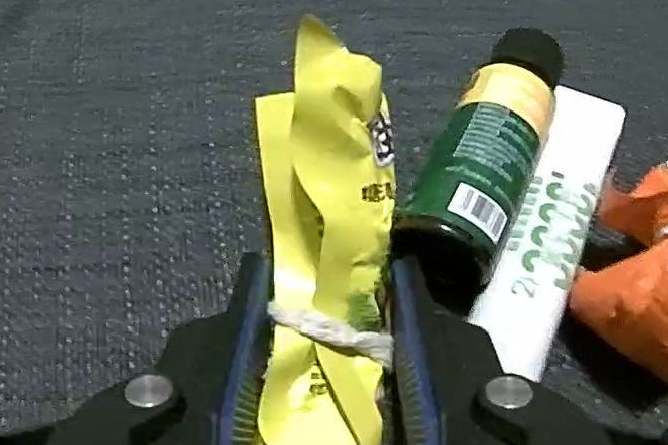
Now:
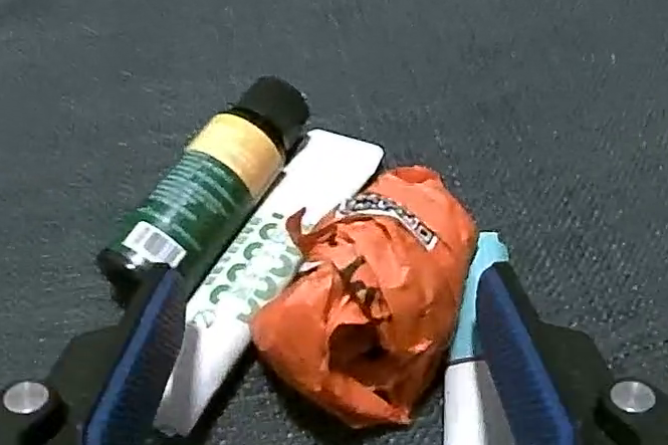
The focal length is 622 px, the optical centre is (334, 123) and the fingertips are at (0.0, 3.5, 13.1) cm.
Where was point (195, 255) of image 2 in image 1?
[510, 220]
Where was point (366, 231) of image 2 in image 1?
out of view
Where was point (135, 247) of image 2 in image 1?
[461, 212]
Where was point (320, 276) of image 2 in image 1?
out of view
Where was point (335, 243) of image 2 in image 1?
out of view
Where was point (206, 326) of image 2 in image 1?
[529, 296]
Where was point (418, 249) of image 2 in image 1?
out of view
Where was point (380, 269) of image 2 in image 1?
out of view
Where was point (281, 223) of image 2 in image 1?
[568, 182]
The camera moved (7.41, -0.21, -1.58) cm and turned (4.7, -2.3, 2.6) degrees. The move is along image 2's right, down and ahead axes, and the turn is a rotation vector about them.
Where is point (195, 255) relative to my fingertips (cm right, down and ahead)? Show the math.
Match in image 1: (510, 220)
Lens distortion: small
Without the rotation = (510, 220) rotated by (-4.7, 2.3, -2.6) degrees = (546, 266)
Disparity in x = 546 − 195 = 351 px
Pixels from centre = 546 − 334 = 212 px
Depth = (focal length × move right − pixels from centre × move ahead) ÷ disparity = (622 × 7.41 − 212 × (-1.58)) ÷ 351 = (4609.02 − (-334.96)) ÷ 351 = 4943.98 ÷ 351 = 14.1 cm
Right of the camera ≈ -3.3 cm
Down from the camera ≈ 3.1 cm
From the fingertips = (right, down, depth) − fingertips = (-3.3, 3.1, 14.1) − (0.0, 3.5, 13.1) = (-3.3, -0.4, 1.0) cm
Would the fingertips close on that exact spot? maybe
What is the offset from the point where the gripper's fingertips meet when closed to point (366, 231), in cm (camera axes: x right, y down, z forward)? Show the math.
Match in image 1: out of view, so can't triangulate
Depth by eye ≈ 11.6 cm
Right of the camera = (x − centre x) × depth ÷ focal length = (366 − 334) × 11.6 ÷ 622 = 0.6 cm
Down from the camera = (y − centre y) × depth ÷ focal length = (231 − 123) × 11.6 ÷ 622 = 2.0 cm
From the fingertips = (right, down, depth) − fingertips = (0.6, 2.0, 11.6) − (0.0, 3.5, 13.1) = (0.6, -1.5, -1.5) cm
Would the fingertips close on that exact spot? maybe
